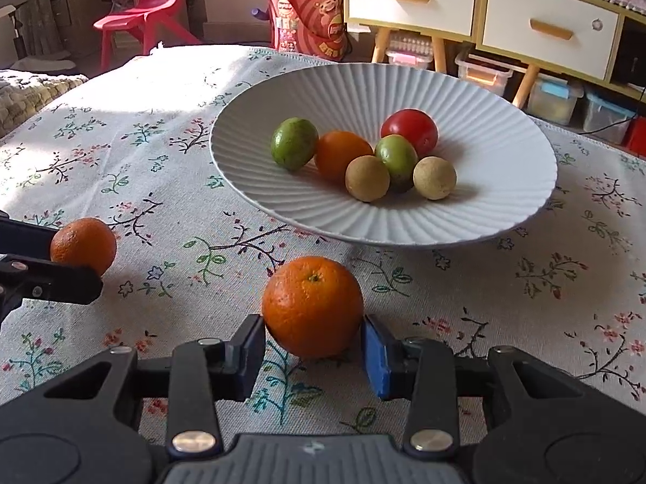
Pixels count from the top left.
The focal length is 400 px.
Along the camera's viewing axis, the red tomato located at (416, 125) is 24.9 centimetres out.
A grasp on the small orange fruit located at (313, 298) requires a jaw opening of about 3.5 centimetres.
The distance of the small orange fruit located at (313, 298) from the red tomato located at (416, 125) is about 16.3 centimetres.
Out of the white ribbed plate and the small orange fruit located at (313, 298), closest to the camera is the small orange fruit.
Along the camera's viewing axis, the woven cushion is 35.7 centimetres out.
